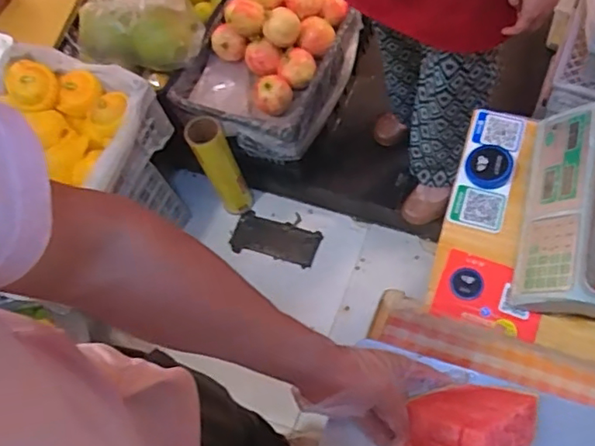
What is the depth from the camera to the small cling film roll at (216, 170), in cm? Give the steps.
Opposite edges: (193, 117), (247, 212)
Physical size parallel to the image plane ≈ 29.5 cm
Apparent size = sqrt((247 - 193)^2 + (212 - 117)^2) = 109 px
Focal length ≈ 560 px
Depth = focal length * physical size / apparent size = 560 * 29.5 / 109 = 151.6 cm
